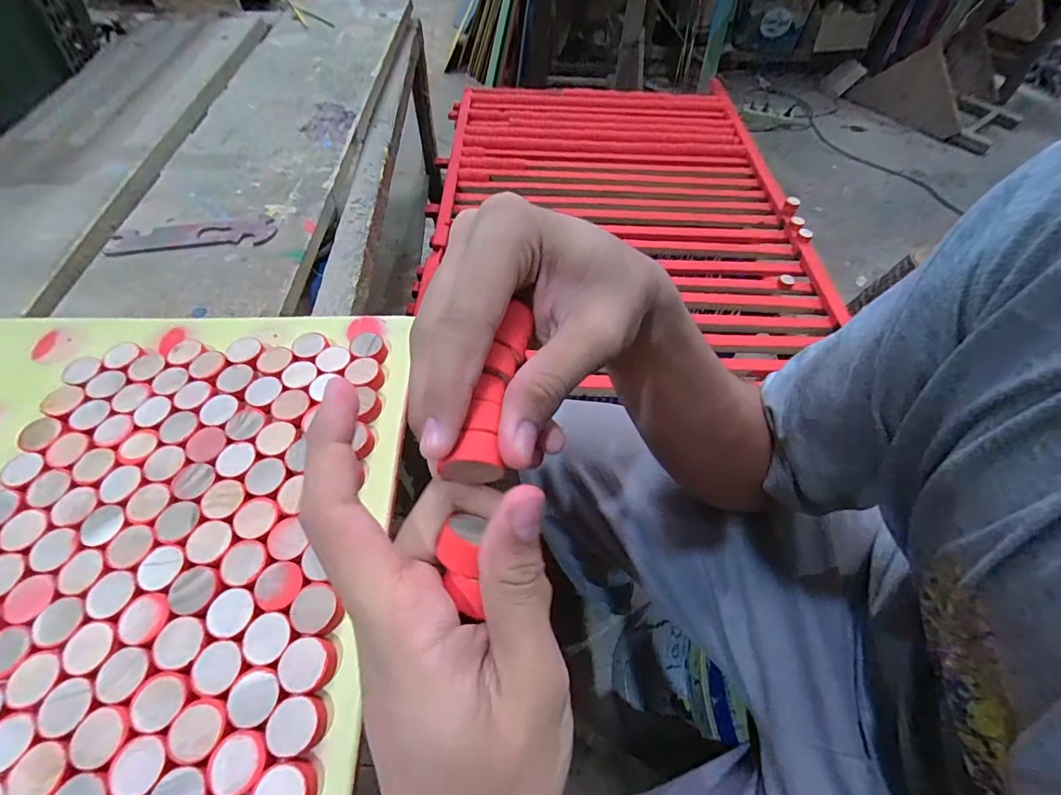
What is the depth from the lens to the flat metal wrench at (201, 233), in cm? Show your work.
Edges: (106, 245), (278, 229)
True size across the view ≈ 14.7 cm
Size in pixels = √((278 - 106)² + (245 - 229)²) = 173 px
Focal length ≈ 450 px
Depth = focal length · true size / size in pixels = 450 · 14.7 / 173 = 38.2 cm
